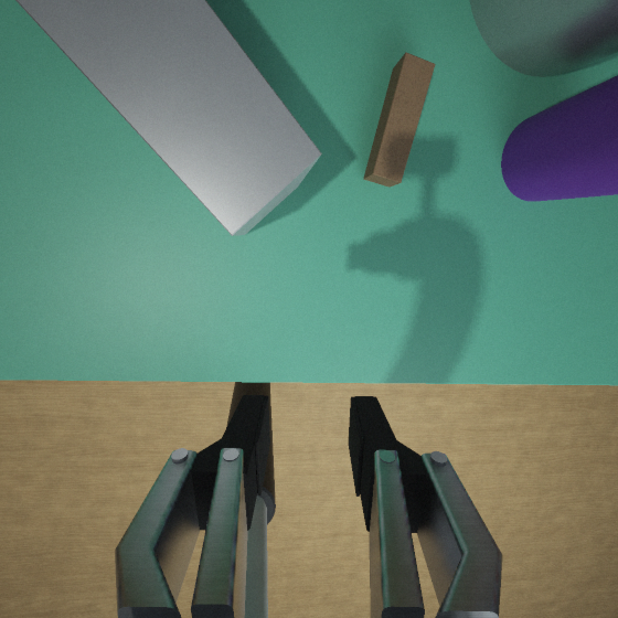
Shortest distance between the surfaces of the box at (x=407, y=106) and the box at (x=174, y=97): 3.2 in
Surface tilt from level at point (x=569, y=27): 87°
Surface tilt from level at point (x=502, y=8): 85°
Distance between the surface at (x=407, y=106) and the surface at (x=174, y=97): 9.8 in
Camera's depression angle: 74°
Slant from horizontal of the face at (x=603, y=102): 89°
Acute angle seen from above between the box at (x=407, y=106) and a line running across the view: 76°
